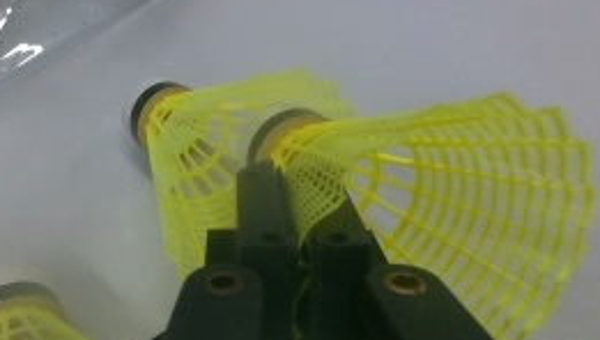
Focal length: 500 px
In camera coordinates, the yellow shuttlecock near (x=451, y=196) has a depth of 135 millimeters.
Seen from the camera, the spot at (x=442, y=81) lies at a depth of 198 millimeters.
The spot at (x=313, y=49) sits 211 millimeters from the camera.
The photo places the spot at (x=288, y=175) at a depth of 110 millimeters.
